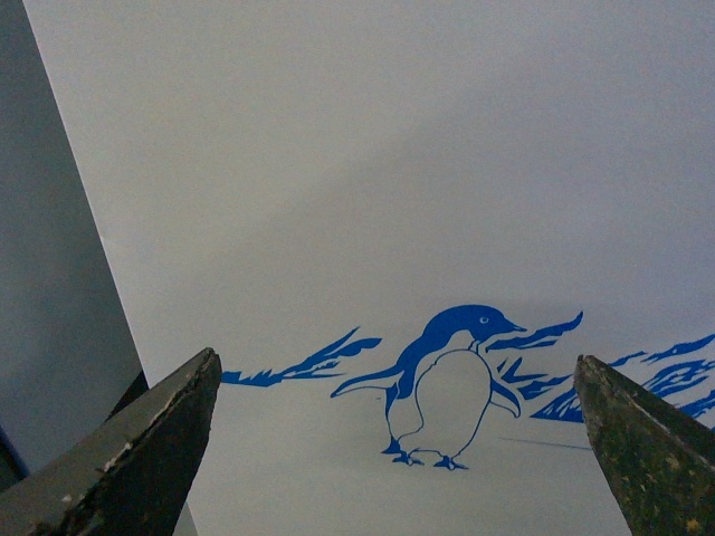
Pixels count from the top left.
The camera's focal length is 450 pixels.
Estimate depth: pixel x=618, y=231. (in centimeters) Around 19.1 cm.
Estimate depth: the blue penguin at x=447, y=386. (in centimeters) Around 24.3 cm.
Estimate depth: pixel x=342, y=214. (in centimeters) Around 20.5 cm.
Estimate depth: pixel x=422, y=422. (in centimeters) Around 26.2 cm.
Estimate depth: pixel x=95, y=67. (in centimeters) Around 18.6 cm.
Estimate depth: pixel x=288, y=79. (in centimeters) Around 17.9 cm.
